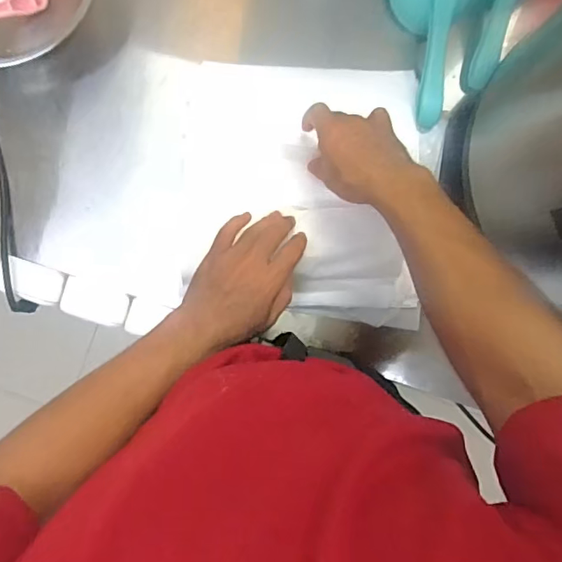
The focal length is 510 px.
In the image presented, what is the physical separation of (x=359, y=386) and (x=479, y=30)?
1.509 feet

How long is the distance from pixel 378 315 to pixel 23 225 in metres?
0.435

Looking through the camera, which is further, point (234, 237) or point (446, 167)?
point (446, 167)

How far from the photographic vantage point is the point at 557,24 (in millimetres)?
474

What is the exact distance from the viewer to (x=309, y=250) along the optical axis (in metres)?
0.568

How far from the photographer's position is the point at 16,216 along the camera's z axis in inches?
23.17

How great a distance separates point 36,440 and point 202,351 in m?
0.159

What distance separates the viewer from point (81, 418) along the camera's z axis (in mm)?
403

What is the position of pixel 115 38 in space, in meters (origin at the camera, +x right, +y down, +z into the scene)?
(-0.229, -0.334, 0.680)

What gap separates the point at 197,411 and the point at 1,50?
52.7cm

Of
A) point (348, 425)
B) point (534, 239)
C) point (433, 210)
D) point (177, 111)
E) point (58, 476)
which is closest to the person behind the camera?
point (348, 425)

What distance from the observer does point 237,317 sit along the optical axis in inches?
19.28

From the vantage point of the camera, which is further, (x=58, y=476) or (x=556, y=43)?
(x=556, y=43)

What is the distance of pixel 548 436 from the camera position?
1.047 feet

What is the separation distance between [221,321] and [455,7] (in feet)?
1.408

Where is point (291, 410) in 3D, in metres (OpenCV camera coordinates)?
(0.006, 0.082, 0.328)

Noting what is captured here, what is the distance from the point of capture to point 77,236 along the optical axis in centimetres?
60.2

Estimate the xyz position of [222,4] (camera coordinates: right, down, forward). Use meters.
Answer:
(-0.099, -0.455, 0.823)

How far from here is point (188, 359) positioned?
0.470 meters

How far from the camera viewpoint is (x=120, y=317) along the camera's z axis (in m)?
0.600

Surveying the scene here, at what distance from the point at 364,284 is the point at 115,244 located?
0.299m

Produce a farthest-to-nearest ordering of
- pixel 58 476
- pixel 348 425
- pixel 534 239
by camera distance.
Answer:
pixel 534 239 > pixel 58 476 > pixel 348 425

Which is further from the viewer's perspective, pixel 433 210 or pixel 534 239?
pixel 534 239
